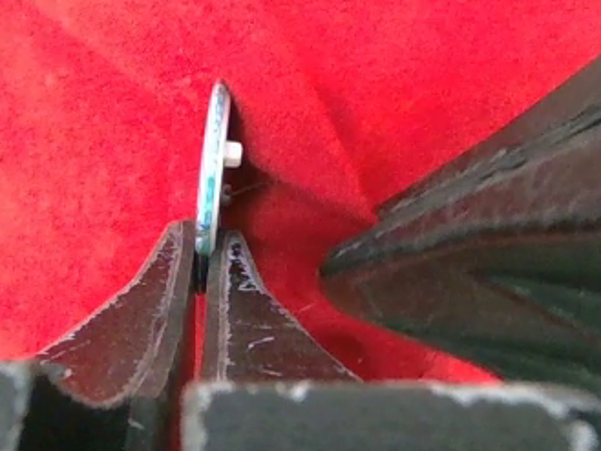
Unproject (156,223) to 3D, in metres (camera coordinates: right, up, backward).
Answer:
(-0.039, 0.001, -0.192)

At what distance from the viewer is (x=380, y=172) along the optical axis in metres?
0.20

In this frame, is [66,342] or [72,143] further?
[72,143]

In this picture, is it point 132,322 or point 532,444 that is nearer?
point 532,444

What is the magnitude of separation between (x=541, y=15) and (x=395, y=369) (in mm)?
111

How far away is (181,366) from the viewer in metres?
0.08

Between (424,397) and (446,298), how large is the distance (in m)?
0.09

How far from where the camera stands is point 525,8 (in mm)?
211

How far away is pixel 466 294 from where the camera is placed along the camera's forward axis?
11.4 cm

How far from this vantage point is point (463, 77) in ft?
0.69

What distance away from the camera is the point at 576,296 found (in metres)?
0.10

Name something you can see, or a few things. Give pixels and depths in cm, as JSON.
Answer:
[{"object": "brooch", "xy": [216, 152], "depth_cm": 12.4}]

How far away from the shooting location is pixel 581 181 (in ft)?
0.28

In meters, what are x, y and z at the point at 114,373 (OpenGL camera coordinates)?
(-0.020, -0.016, -0.076)

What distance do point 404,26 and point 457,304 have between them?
0.363ft

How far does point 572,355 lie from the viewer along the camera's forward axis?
112 mm

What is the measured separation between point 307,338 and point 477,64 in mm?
143

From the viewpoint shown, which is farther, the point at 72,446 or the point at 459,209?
the point at 459,209
